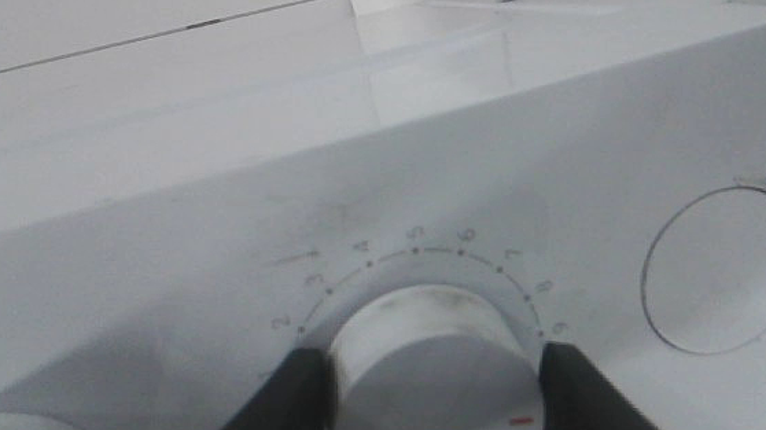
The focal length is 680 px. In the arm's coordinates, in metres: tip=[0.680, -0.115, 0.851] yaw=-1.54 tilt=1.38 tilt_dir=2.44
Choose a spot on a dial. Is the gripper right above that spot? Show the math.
Dial: at (427, 401)
Where the gripper would land: (425, 401)
Gap right in the image ≈ 0.002 m
Gap up in the image ≈ 0.014 m
Image right, in the arm's axes = (cos(yaw), sin(yaw)) = (cos(-1.54), sin(-1.54)) = (0.031, -1.000)
Image up, in the arm's axes = (-sin(yaw), cos(yaw)) = (1.000, 0.031)
Move = gap right × image right + gap up × image up = 0.002 × (0.031, -1.000) + 0.014 × (1.000, 0.031) = (0.014, -0.002) m
New position = tip + move = (0.680, -0.115) + (0.014, -0.002) = (0.694, -0.117) m
Length of the move = √(0.014² + (-0.002)²) = 0.014 m
Lined up (within 0.02 m)? 0.014 < 0.02, so yes
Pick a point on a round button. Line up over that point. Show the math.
Round button: at (722, 271)
Where the gripper would land: (425, 401)
Gap right in the image ≈ -0.008 m (measured in the arm's xy plane; from this camera angle, the point appears right of the landing spot)
Gap up in the image ≈ -0.004 m
Image right, in the arm's axes = (cos(yaw), sin(yaw)) = (cos(-1.54), sin(-1.54)) = (0.031, -1.000)
Image up, in the arm's axes = (-sin(yaw), cos(yaw)) = (1.000, 0.031)
Move = gap right × image right + gap up × image up = -0.008 × (0.031, -1.000) + (-0.004) × (1.000, 0.031) = (-0.004, 0.008) m
New position = tip + move = (0.680, -0.115) + (-0.004, 0.008) = (0.676, -0.107) m
Length of the move = √((-0.004)² + 0.008²) = 0.009 m
Lined up before the move (within 0.02 m)? 0.009 < 0.02, so yes
